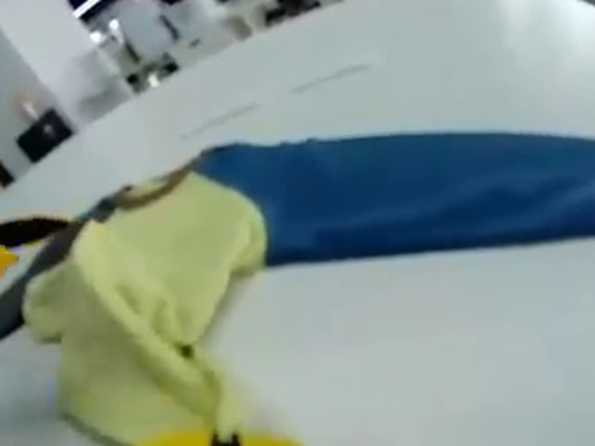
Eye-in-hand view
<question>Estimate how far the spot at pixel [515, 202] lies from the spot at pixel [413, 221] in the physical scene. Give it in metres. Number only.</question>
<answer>0.066</answer>
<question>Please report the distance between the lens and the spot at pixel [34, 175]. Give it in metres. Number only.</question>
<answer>1.028</answer>
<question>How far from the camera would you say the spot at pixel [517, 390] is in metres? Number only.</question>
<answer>0.123</answer>
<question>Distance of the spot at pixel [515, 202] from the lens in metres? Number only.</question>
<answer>0.192</answer>
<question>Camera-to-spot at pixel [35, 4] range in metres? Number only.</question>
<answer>2.139</answer>
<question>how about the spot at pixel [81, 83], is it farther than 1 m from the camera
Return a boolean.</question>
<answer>true</answer>
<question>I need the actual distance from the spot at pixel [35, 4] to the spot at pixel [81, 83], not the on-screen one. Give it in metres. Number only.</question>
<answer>0.917</answer>
